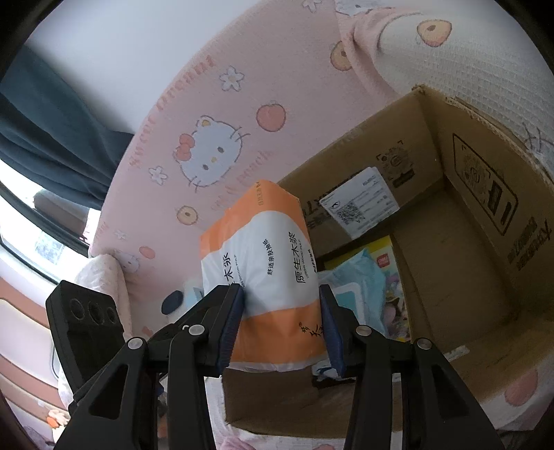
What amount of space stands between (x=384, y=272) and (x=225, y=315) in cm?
24.6

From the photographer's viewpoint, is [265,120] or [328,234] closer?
[328,234]

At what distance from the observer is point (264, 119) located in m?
0.427

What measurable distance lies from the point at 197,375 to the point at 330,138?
1.612 ft

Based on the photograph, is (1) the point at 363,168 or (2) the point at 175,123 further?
(2) the point at 175,123

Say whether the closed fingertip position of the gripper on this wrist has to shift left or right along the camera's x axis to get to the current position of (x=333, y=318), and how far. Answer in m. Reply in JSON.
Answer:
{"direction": "right", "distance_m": 0.023}

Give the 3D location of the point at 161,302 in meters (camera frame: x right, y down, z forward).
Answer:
(-0.507, 0.297, 0.799)

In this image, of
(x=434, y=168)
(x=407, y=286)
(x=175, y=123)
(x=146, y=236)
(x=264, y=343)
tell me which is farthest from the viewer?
(x=146, y=236)

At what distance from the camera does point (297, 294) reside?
0.100m

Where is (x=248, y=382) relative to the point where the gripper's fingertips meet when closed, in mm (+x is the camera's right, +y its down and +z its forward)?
(-30, 108, 41)

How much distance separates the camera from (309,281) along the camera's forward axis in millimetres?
109

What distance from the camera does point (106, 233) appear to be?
2.038ft

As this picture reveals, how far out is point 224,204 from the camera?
21.75 inches

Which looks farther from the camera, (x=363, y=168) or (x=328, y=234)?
(x=328, y=234)

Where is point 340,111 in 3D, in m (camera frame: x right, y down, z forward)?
(0.138, -0.270, 0.400)

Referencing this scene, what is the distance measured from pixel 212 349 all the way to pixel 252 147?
0.469 meters

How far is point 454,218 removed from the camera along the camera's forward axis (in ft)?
0.768

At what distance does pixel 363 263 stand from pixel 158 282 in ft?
2.800

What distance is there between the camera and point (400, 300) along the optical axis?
0.763ft

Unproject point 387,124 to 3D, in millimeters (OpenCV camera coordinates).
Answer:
(115, -115, 180)

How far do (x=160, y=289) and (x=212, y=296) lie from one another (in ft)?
2.919

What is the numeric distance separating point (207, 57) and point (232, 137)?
21.5 cm

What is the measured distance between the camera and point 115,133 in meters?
0.442

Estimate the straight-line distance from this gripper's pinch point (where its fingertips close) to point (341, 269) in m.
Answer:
0.154

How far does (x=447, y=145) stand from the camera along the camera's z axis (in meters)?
0.163

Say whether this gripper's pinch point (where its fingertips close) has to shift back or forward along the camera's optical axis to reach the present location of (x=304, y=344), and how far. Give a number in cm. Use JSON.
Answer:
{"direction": "back", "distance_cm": 3.6}

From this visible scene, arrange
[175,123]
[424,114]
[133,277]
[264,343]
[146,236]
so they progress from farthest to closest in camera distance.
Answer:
1. [133,277]
2. [146,236]
3. [175,123]
4. [424,114]
5. [264,343]
